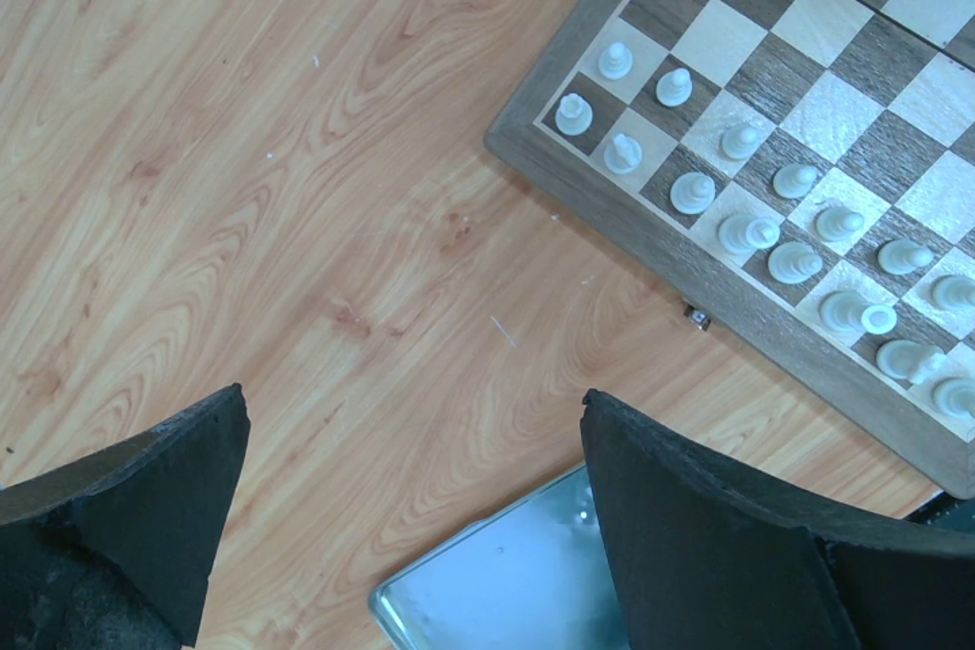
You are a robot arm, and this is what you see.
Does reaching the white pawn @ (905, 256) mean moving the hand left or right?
right
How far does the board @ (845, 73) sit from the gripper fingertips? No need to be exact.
about 259 millimeters
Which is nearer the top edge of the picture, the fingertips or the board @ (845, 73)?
the board @ (845, 73)
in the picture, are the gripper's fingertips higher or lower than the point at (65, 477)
higher
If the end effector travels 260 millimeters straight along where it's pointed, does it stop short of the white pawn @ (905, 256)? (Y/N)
N
